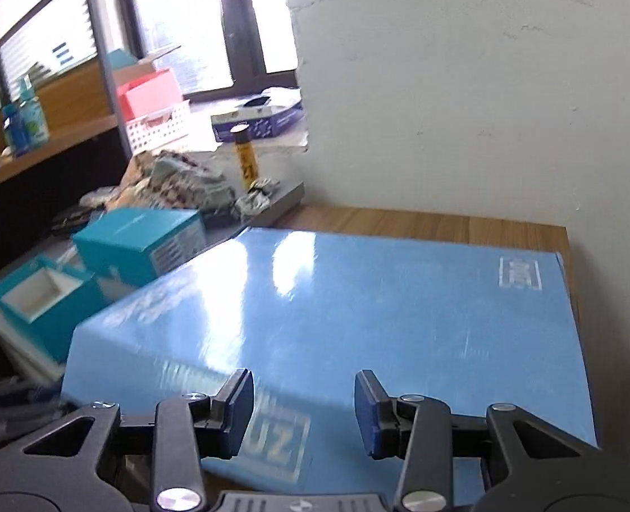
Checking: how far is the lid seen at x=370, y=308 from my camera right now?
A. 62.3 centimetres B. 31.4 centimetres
B.
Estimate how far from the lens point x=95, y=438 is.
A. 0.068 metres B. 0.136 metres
A.
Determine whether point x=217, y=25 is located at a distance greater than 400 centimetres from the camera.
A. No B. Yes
A.
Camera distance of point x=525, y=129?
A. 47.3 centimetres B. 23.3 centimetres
A.
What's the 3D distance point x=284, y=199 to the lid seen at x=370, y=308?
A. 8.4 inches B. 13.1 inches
B.
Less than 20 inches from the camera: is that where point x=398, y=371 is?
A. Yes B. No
A.
